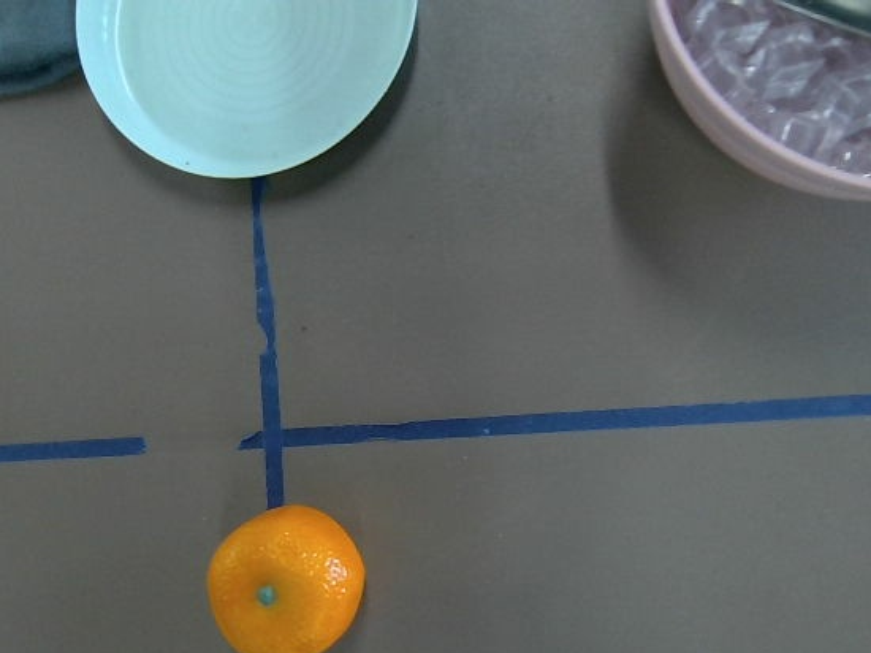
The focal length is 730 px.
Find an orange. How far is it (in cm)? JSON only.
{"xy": [285, 579], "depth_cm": 33.3}
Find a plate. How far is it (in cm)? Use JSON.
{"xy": [228, 87], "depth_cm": 39.9}
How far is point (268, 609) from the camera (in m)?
0.333
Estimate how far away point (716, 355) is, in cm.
36.1
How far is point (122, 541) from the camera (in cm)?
40.4
